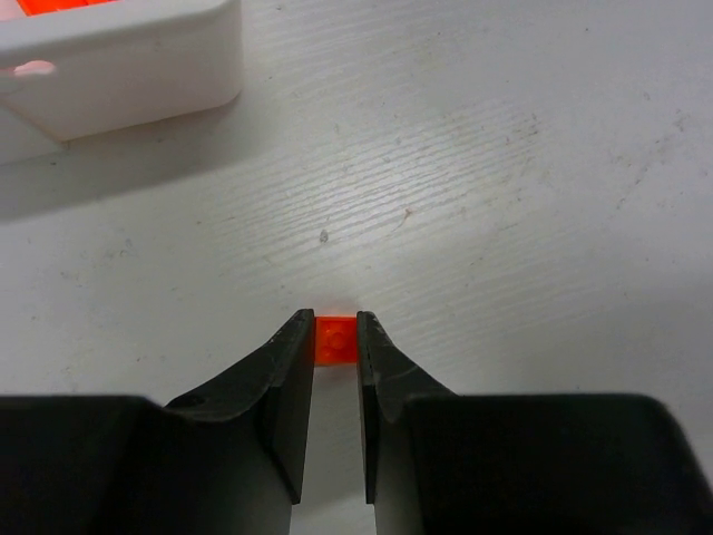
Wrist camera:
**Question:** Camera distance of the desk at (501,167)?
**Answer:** 16.8 centimetres

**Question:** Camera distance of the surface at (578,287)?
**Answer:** 16.6 centimetres

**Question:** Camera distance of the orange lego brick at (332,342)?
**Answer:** 14.9 centimetres

